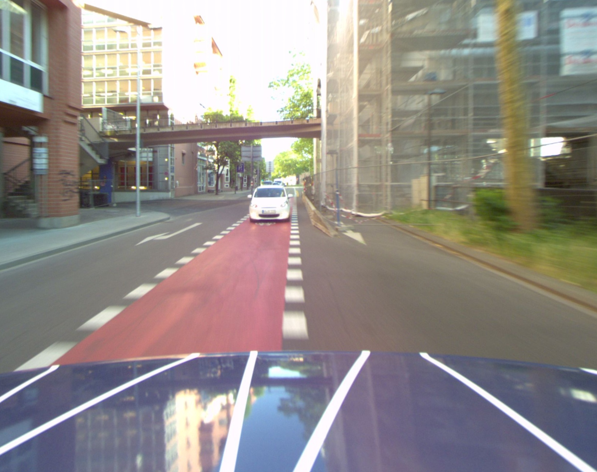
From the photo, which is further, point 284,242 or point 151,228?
point 151,228

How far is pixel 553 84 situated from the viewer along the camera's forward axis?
13490mm

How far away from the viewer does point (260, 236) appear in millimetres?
10670

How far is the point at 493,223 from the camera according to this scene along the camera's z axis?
724 cm

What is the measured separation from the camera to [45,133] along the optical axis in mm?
9397

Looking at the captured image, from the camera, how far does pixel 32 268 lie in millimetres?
6550

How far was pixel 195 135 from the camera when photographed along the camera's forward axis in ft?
73.7

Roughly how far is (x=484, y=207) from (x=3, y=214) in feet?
53.9

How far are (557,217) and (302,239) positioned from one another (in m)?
5.61

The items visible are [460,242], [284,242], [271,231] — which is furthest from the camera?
[271,231]

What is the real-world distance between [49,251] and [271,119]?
1686 centimetres

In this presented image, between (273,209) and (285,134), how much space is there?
1090 cm

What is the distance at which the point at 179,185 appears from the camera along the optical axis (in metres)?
32.5

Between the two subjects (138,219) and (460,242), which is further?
(138,219)

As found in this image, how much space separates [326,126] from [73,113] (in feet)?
41.5

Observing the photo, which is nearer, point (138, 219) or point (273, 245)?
point (273, 245)

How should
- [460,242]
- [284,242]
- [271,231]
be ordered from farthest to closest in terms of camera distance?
1. [271,231]
2. [284,242]
3. [460,242]

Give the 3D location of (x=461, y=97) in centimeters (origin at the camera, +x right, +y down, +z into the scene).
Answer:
(629, -548, 1339)

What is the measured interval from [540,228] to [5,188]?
56.1ft

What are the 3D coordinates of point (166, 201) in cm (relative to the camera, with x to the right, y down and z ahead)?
(-1175, -292, 2778)

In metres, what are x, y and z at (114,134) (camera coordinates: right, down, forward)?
(-13.34, -7.18, 21.46)

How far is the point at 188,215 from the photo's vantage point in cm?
1706

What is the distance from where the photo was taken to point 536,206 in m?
6.88
